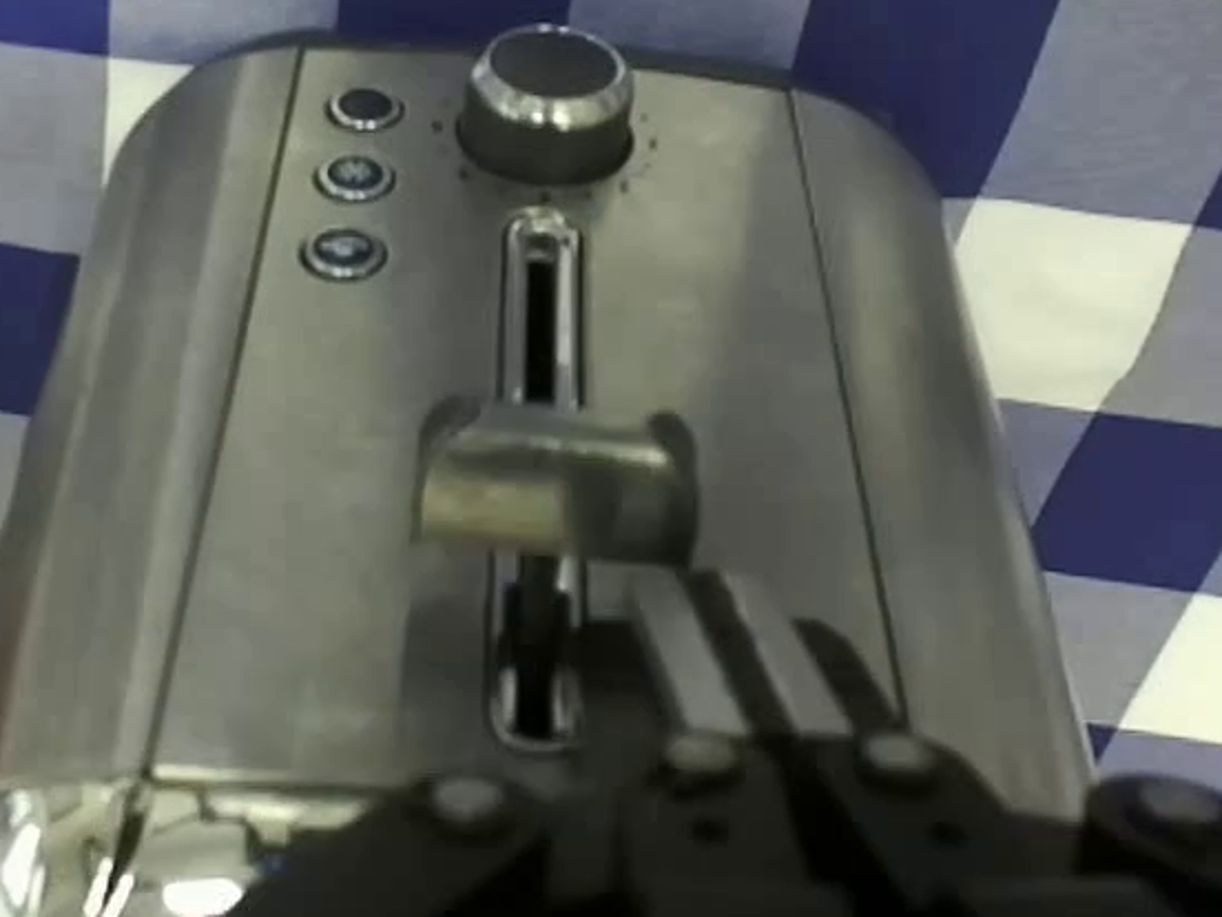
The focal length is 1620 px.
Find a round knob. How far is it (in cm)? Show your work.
Pixel: (543, 111)
Edge pixels: (465, 105), (629, 105)
Apparent size = 629 - 465 = 164 px
Physical size ≈ 2.4 cm
Distance from the camera = focal length · physical size / apparent size = 1620 · 2.4 / 164 = 23.7 cm
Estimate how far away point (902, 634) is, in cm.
18.7
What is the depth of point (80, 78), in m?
0.300
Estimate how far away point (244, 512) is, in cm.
19.9
